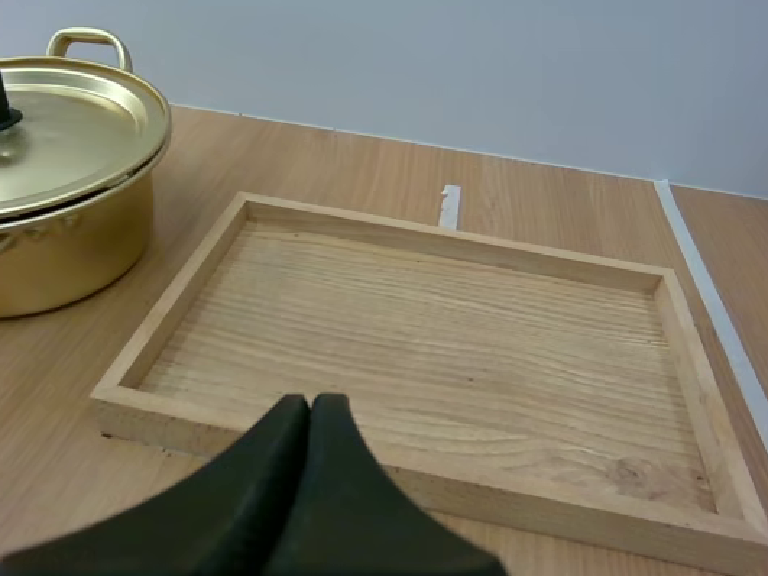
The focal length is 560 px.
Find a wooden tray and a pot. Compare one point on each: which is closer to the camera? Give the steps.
Wooden tray: at (402, 333), depth ≈ 28.3 cm
Pot: at (26, 248), depth ≈ 24.7 cm
Compare the depths: 24.7 < 28.3
Answer: pot
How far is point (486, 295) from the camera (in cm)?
31.0
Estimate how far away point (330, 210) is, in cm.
33.5
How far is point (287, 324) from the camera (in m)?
0.281
